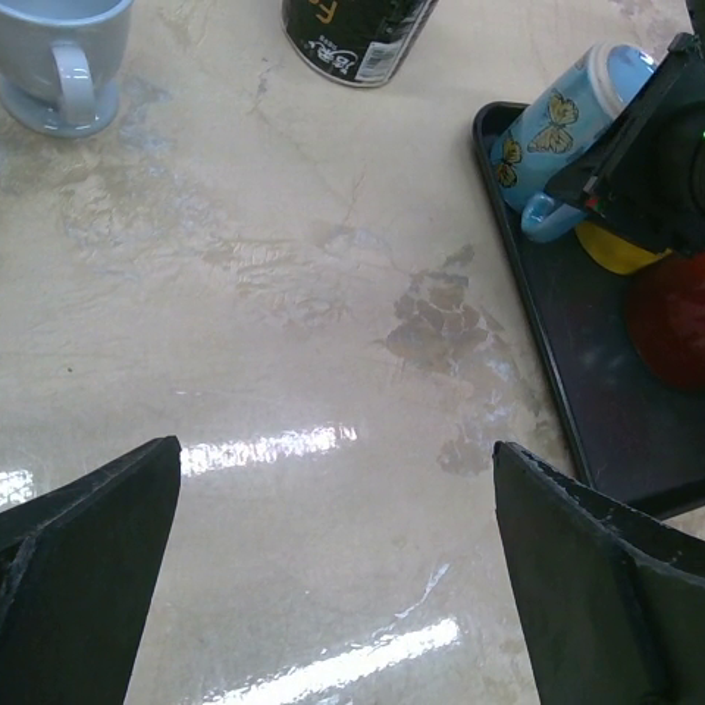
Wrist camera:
**Question:** To drag the deeper blue handle toward the centre of the photo, which way should it be pulled, right or left?
**Answer:** left

**Question:** Bucketing x into two bins where bin 0 is the right half, which does the deeper blue handle fall in, column 1 or column 0?
**Answer:** column 0

**Question:** Which way should the black plastic tray @ <666, 451> slide to reach the nearer side edge of the photo, left or right?
**Answer:** right

